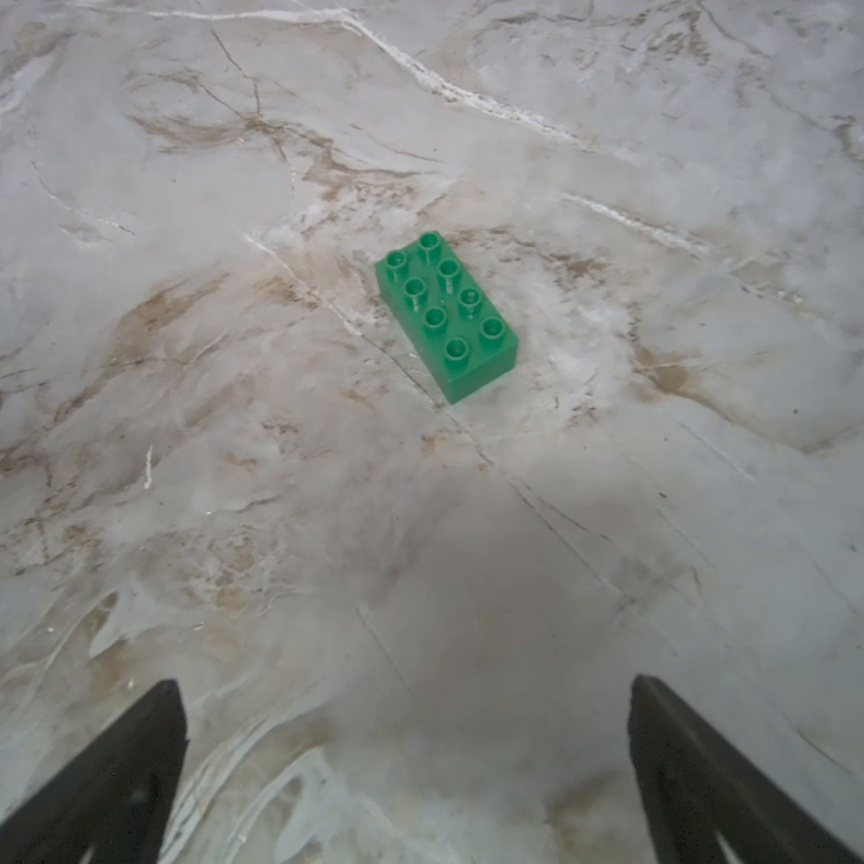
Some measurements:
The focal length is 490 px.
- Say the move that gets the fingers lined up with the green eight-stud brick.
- 13 millimeters to the right and 40 millimeters up.
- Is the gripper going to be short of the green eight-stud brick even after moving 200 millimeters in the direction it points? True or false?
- False
